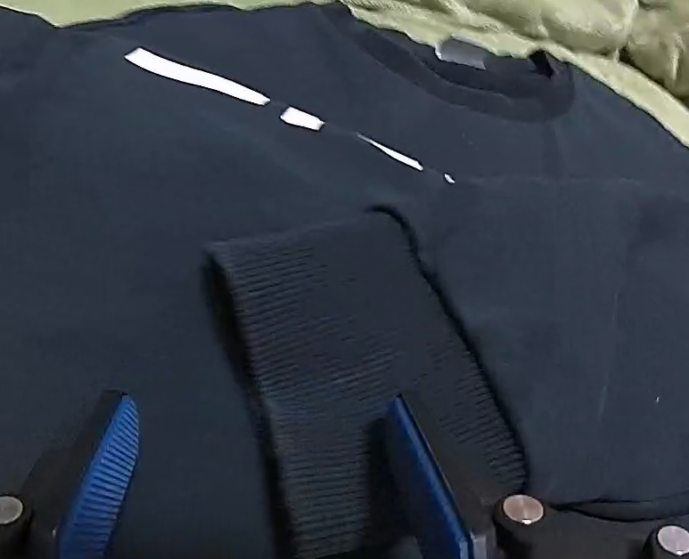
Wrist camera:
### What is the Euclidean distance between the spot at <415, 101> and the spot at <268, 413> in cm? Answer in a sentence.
The Euclidean distance from the spot at <415, 101> to the spot at <268, 413> measures 18.7 cm.

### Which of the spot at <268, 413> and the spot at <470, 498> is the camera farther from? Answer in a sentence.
In this photo, of the spot at <268, 413> and the spot at <470, 498>, the more distant one is the spot at <268, 413>.

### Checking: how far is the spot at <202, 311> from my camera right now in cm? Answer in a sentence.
The spot at <202, 311> appears at a camera distance of 14.6 cm.

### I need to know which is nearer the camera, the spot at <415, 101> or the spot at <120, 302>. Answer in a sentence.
Depth-wise, of the spot at <415, 101> and the spot at <120, 302>, the nearer is the spot at <120, 302>.

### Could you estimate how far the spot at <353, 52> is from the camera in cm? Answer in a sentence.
Relative to the camera, the spot at <353, 52> sits at a depth of 26.8 cm.

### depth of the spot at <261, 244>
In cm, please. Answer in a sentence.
The spot at <261, 244> lies at roughly 14.9 cm from the camera.

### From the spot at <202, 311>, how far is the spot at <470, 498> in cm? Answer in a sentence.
The direct distance between the spot at <202, 311> and the spot at <470, 498> works out to 9.1 cm.

